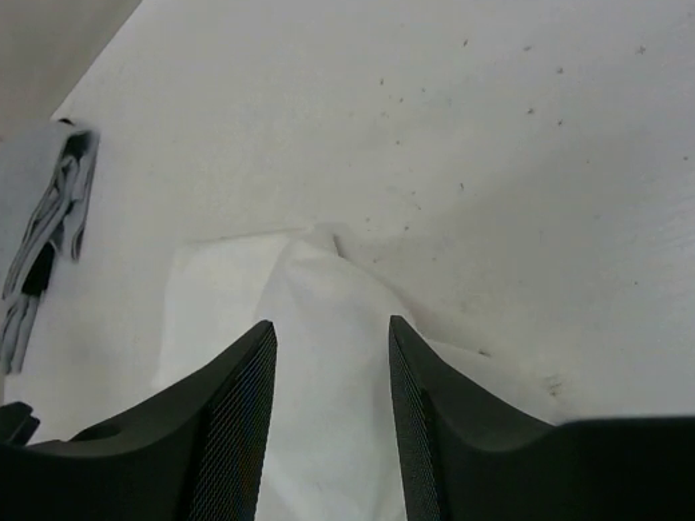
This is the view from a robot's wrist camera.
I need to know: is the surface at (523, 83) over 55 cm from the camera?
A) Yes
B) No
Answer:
B
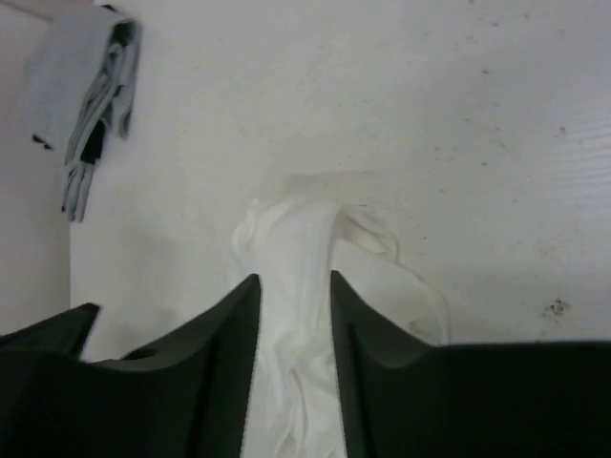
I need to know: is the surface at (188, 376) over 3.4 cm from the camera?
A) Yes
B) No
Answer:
A
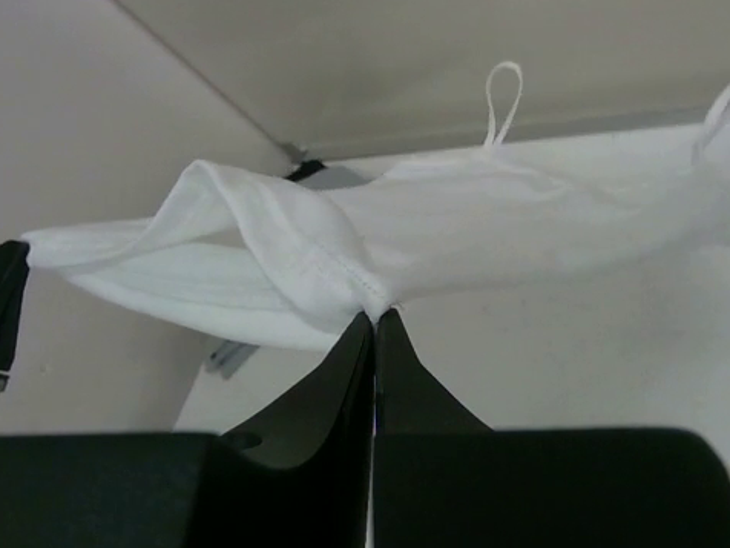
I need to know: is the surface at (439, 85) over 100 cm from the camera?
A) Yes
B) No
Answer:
B
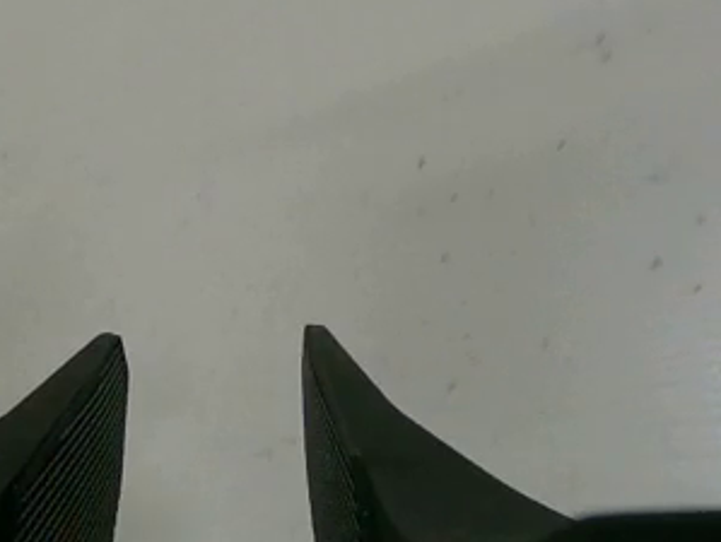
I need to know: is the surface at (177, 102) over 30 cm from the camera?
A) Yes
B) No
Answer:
A
